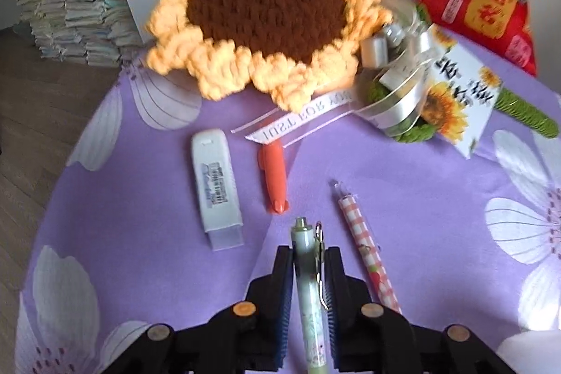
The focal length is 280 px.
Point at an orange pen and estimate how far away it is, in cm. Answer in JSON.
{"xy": [270, 157], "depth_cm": 17.7}
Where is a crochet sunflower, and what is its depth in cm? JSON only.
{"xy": [283, 20], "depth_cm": 16.1}
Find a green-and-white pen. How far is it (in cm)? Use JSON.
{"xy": [306, 246], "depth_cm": 12.1}
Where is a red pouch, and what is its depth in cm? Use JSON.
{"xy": [482, 6], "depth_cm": 27.2}
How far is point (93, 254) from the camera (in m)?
0.147
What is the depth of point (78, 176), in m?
0.165
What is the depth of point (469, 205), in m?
0.191
